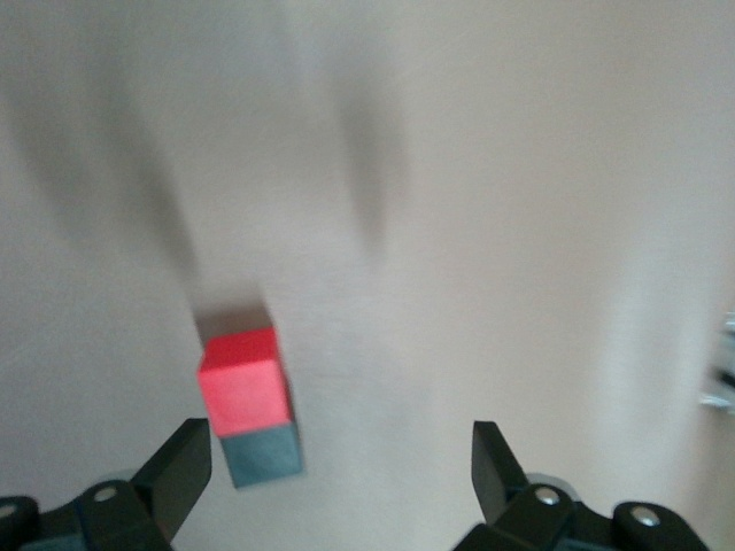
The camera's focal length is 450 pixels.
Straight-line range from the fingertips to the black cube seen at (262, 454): 43 mm.
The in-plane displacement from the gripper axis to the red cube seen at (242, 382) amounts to 40 mm left and 21 mm up.
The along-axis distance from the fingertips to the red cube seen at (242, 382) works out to 12 mm.
